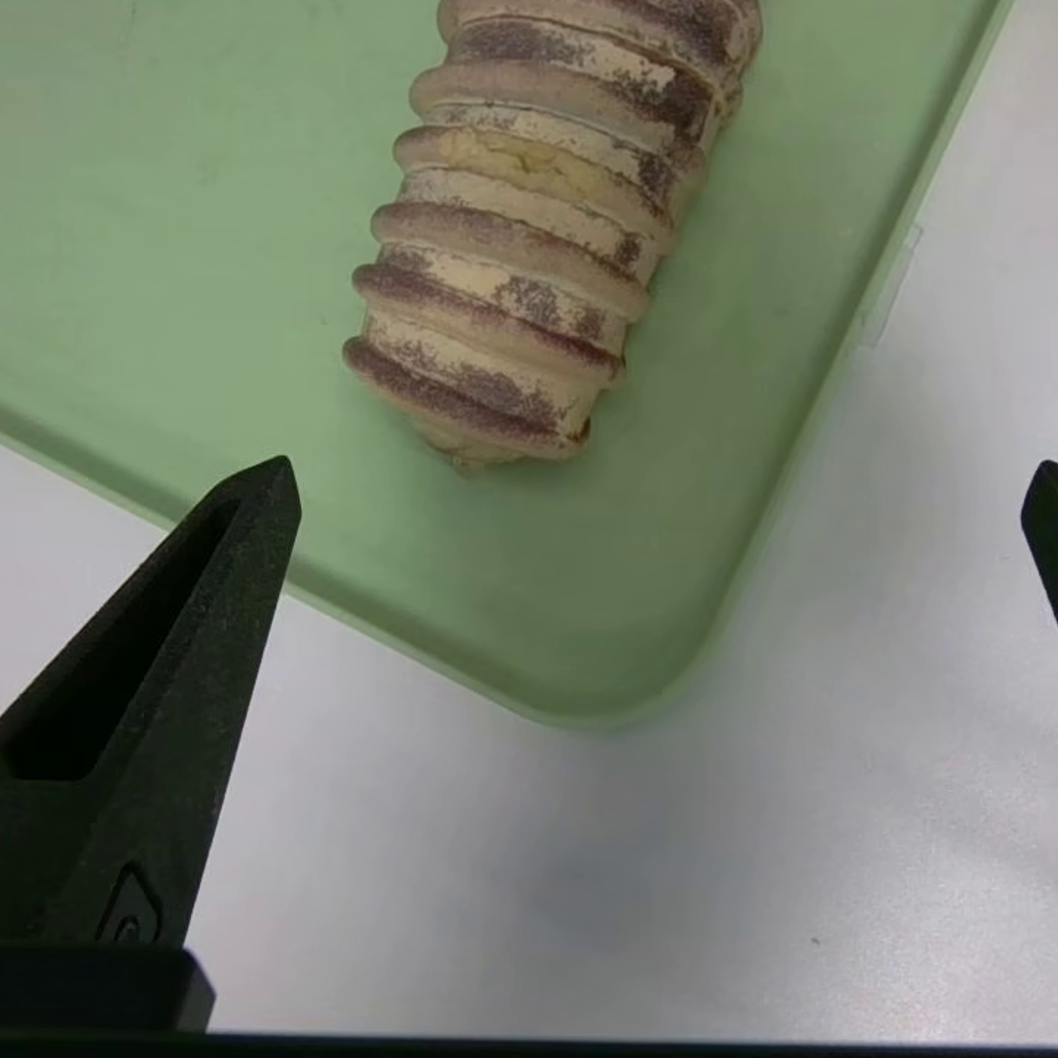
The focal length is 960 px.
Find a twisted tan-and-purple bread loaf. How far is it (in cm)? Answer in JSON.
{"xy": [576, 100], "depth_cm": 19.4}
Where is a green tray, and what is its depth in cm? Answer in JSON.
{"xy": [34, 196], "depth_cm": 26.7}
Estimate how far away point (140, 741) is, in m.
0.078
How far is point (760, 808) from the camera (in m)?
0.216
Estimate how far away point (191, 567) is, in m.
0.100
